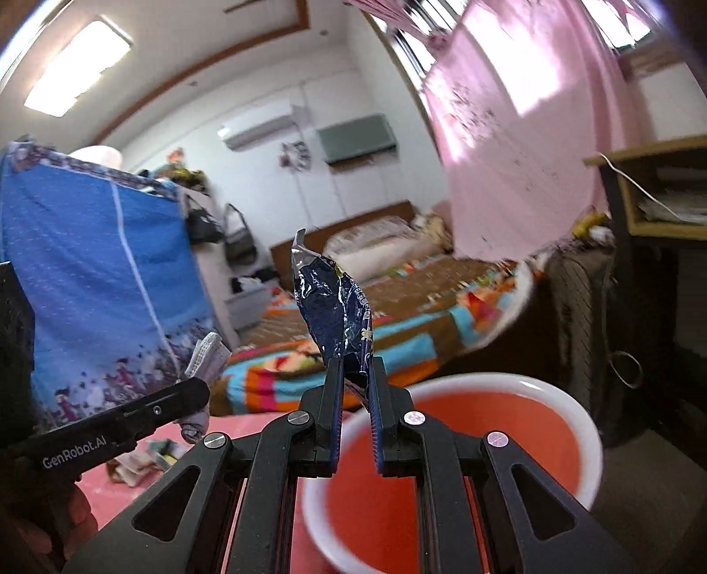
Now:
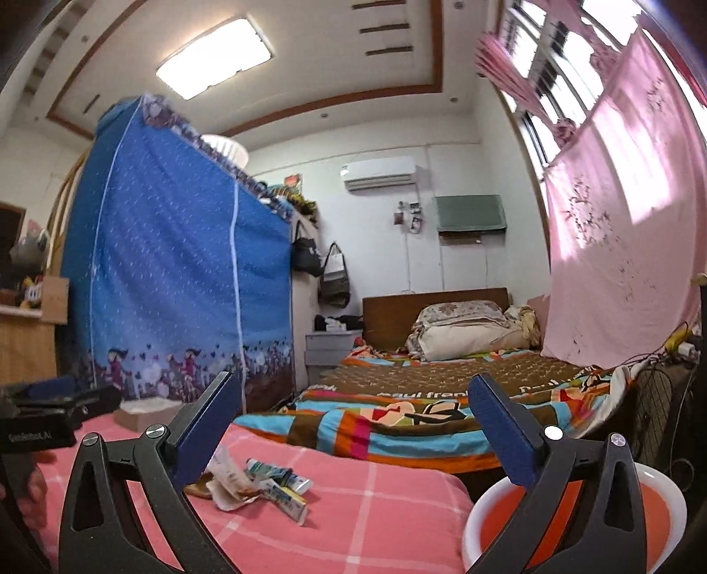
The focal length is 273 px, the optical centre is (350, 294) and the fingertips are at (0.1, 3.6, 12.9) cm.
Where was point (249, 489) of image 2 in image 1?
[145, 465]
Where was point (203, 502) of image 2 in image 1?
[121, 486]
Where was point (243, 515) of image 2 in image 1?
[143, 486]
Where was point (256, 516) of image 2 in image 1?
[150, 485]
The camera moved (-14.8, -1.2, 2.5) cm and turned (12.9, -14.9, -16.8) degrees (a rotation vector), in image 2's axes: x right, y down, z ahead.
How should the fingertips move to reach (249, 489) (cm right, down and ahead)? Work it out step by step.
Match in image 1: (145, 465)
Lens distortion: too large to triangulate
Depth ≈ 20.6 cm
Right of the camera ≈ -10.1 cm
Down from the camera ≈ 19.5 cm
From the fingertips = (right, down, depth) − fingertips = (-10.1, 19.5, 20.6) − (0.1, 3.6, 12.9) = (-10.2, 15.9, 7.7) cm
Would closing now pinch that exact spot? no
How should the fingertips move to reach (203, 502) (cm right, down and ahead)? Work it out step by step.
Match in image 1: (121, 486)
Lens distortion: too large to triangulate
Depth ≈ 17.7 cm
Right of the camera ≈ -14.5 cm
Down from the camera ≈ 20.3 cm
From the fingertips = (right, down, depth) − fingertips = (-14.5, 20.3, 17.7) − (0.1, 3.6, 12.9) = (-14.6, 16.7, 4.8) cm
Would closing now pinch that exact spot? no
